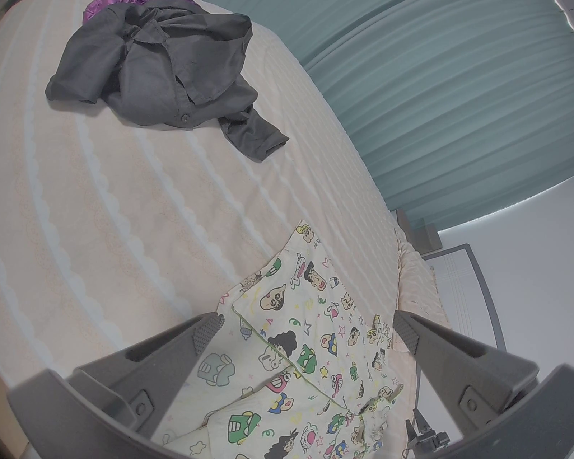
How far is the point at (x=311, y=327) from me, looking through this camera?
30.5 cm.
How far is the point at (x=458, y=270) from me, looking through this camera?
89.1 cm.
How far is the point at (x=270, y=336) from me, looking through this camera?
25.3 cm.
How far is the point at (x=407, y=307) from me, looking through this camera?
63.6 cm.
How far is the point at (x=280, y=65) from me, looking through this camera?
65.4 cm.
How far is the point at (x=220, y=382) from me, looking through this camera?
18.1 cm.
